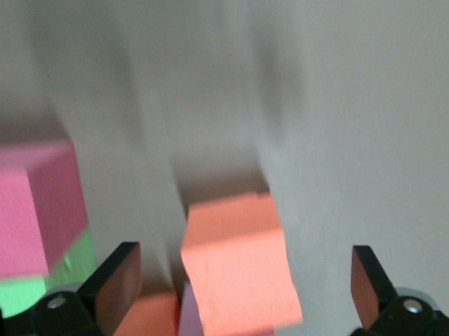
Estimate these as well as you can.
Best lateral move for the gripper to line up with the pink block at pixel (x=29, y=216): left.
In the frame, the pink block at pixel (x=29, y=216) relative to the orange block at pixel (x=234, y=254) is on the left.
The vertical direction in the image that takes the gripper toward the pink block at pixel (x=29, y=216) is up.
